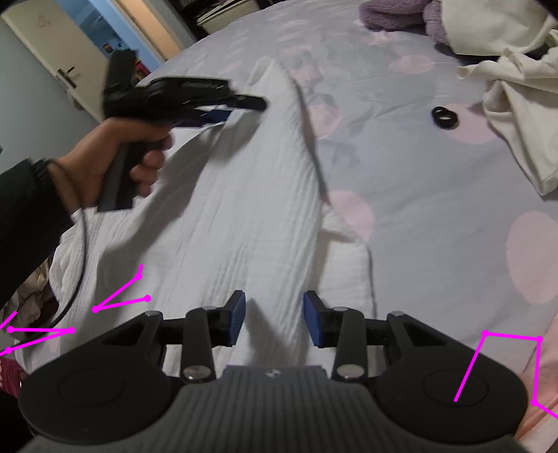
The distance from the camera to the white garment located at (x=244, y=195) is 189 mm.
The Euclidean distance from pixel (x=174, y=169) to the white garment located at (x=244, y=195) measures 157 mm.
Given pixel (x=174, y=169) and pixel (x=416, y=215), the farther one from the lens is pixel (x=174, y=169).
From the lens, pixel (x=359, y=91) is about 237 mm away.
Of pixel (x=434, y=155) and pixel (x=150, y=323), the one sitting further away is pixel (x=434, y=155).
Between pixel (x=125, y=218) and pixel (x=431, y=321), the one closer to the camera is pixel (x=431, y=321).
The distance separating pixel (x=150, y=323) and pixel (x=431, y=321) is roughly 130 mm.
